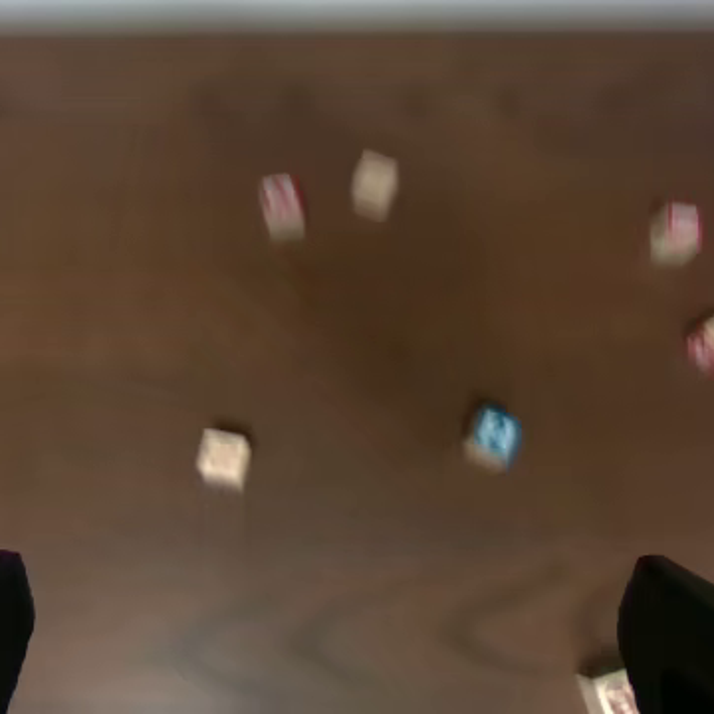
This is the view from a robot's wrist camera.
### Is the numbered block @ column 494, row 437 at a distance of less than 30 inches from the tips of the gripper fingers?
yes

